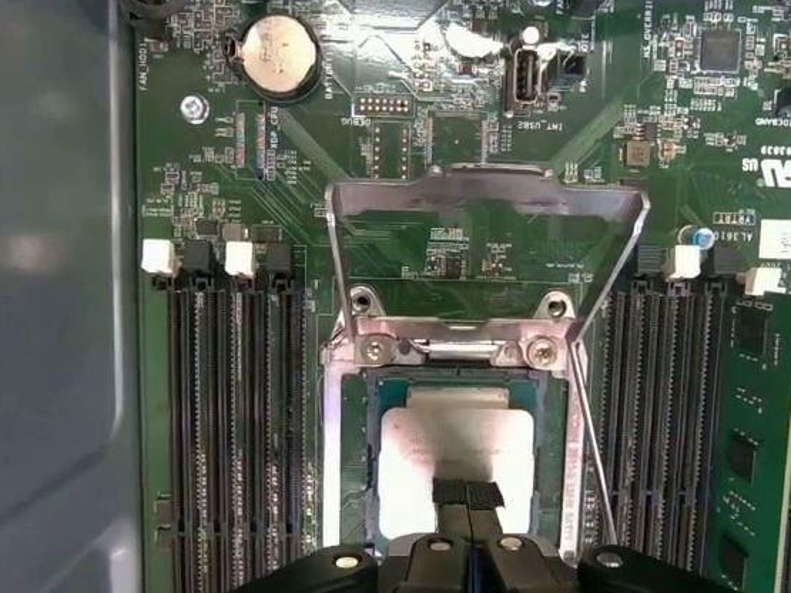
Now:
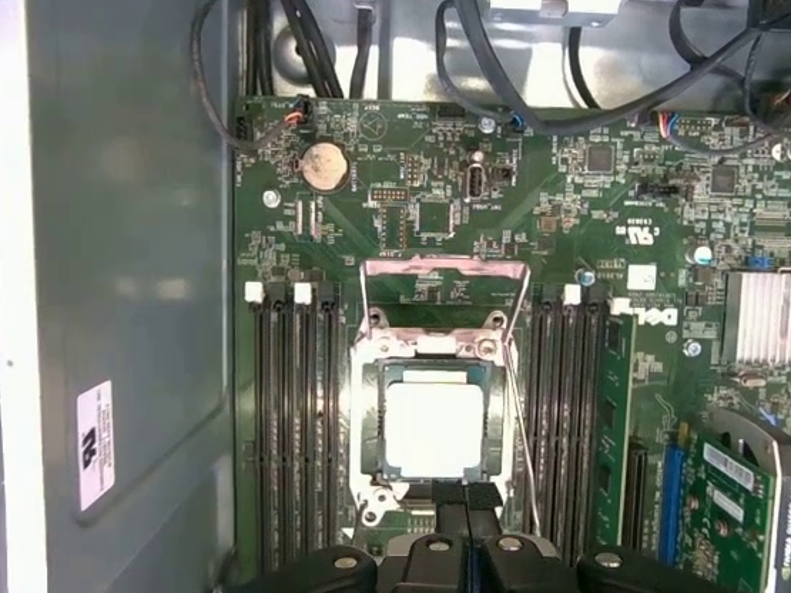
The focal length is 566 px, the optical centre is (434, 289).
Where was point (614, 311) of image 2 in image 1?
[755, 290]
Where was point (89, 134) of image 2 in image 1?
out of view
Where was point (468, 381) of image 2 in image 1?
[510, 403]
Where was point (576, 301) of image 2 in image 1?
[692, 273]
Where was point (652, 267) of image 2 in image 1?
out of view
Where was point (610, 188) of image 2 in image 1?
[735, 98]
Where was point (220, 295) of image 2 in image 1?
[109, 262]
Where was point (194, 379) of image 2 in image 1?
[33, 406]
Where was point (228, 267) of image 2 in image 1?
[124, 217]
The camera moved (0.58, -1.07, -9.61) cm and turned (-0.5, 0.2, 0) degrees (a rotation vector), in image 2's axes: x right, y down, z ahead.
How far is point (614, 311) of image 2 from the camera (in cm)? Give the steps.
Same point in image 1: (755, 290)
Lens distortion: small
Without the rotation = (755, 290) rotated by (0.5, -0.2, 0) degrees = (752, 285)
Parallax in x = 752 − 614 = 138 px
Pixels from centre = 752 − 434 = 318 px
Depth = (focal length × move right − pixels from centre × move ahead) / parallax = (566 × 0.58 − 318 × (-9.61)) / 138 = (328.28 − (-3055.98)) / 138 = 3384.26 / 138 = 24.5 cm
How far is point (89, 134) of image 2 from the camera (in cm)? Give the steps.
Same point in image 1: out of view, so can't triangulate
Depth ≈ 13.7 cm
